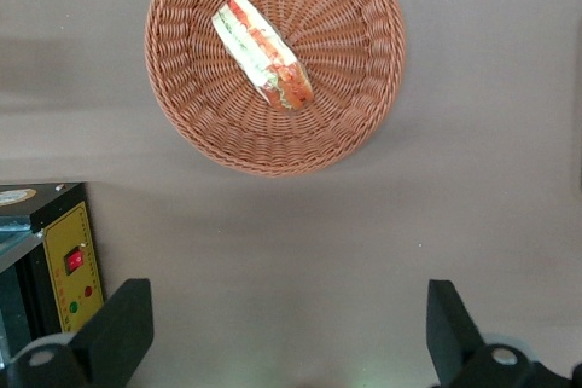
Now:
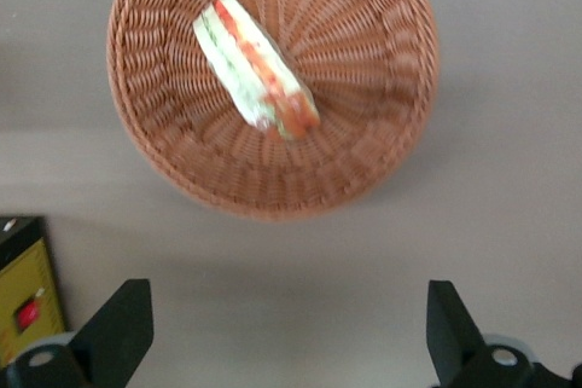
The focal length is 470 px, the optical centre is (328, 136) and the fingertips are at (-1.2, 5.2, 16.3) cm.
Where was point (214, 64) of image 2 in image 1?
[229, 47]
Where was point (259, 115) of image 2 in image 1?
[265, 80]
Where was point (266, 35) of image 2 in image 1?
[270, 23]
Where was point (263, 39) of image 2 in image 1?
[268, 26]
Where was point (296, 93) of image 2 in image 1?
[294, 63]
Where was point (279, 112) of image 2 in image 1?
[281, 79]
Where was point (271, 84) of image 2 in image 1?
[274, 57]
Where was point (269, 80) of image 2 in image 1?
[273, 54]
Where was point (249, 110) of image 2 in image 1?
[257, 78]
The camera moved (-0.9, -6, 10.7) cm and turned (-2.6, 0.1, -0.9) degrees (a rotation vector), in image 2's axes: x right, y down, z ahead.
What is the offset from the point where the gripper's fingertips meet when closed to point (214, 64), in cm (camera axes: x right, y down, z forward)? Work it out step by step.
In image 1: (229, 47)
Lens distortion: small
With the camera's turn undone = (229, 47) rotated by (2.6, -0.1, 0.9) degrees = (229, 23)
Parallax in y = 23 - 64 = -41 px
Pixels from centre = 23 - 136 = -113 px
Depth = (focal length * move down - pixels from centre * move ahead) / parallax = (470 * (-6) - (-113) * 10.7) / (-41) = (-2820 - (-1209.1)) / (-41) = -1610.9 / (-41) = 39.3 cm
Right of the camera = (x - centre x) * depth / focal length = (214 - 328) * 39.3 / 470 = -9.5 cm
Down from the camera = (y - centre y) * depth / focal length = (64 - 136) * 39.3 / 470 = -6.0 cm
Offset = (right, down, depth) - fingertips = (-9.5, -6.0, 39.3) - (-1.2, 5.2, 16.3) = (-8.3, -11.2, 23.0) cm
Between the fingers? no
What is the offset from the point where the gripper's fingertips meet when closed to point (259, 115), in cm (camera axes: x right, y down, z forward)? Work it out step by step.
In image 1: (265, 80)
Lens distortion: small
With the camera's turn undone = (265, 80) rotated by (2.6, -0.1, 0.9) degrees = (265, 57)
Parallax in y = 57 - 115 = -58 px
Pixels from centre = 57 - 136 = -79 px
Depth = (focal length * move down - pixels from centre * move ahead) / parallax = (470 * (-6) - (-79) * 10.7) / (-58) = (-2820 - (-845.3)) / (-58) = -1974.7 / (-58) = 34.0 cm
Right of the camera = (x - centre x) * depth / focal length = (259 - 328) * 34.0 / 470 = -5.0 cm
Down from the camera = (y - centre y) * depth / focal length = (115 - 136) * 34.0 / 470 = -1.5 cm
Offset = (right, down, depth) - fingertips = (-5.0, -1.5, 34.0) - (-1.2, 5.2, 16.3) = (-3.8, -6.7, 17.7) cm
Between the fingers? no
